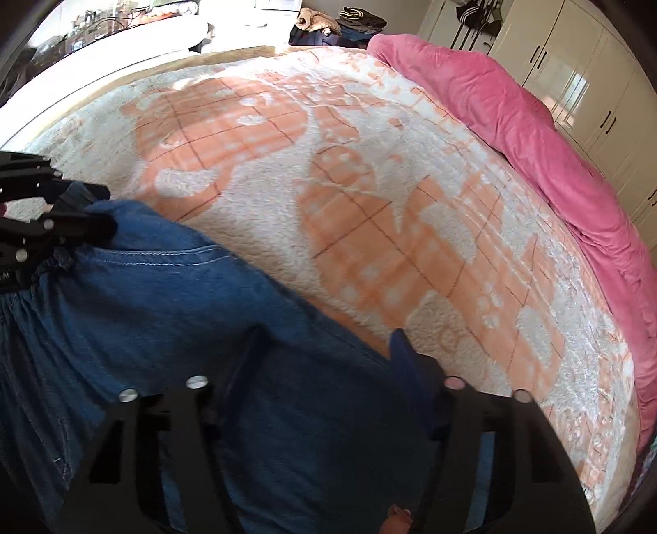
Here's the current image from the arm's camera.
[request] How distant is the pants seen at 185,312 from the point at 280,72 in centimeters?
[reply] roughly 37.3cm
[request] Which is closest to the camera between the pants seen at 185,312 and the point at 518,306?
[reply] the pants seen at 185,312
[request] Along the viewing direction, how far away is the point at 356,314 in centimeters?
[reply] roughly 13.1cm
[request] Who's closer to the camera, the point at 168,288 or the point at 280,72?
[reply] the point at 168,288
